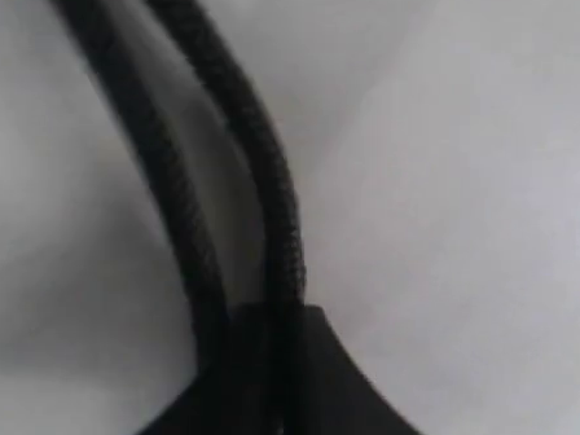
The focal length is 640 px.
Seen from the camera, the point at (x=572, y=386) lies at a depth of 151 mm.
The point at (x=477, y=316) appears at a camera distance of 134 mm.
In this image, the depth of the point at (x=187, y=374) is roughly 121 mm.
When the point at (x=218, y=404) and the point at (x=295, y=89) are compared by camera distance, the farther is the point at (x=295, y=89).
